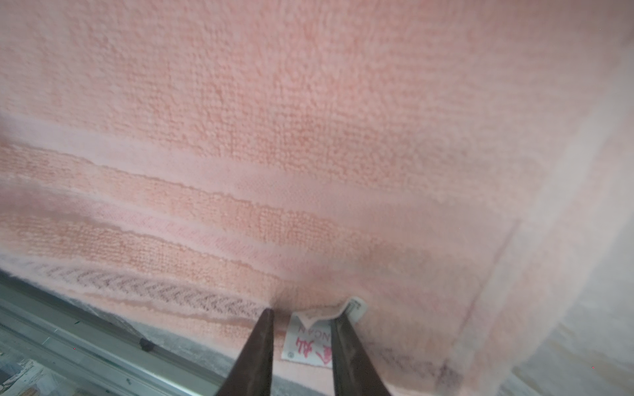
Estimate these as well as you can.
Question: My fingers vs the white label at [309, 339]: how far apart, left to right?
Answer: 4 mm right.

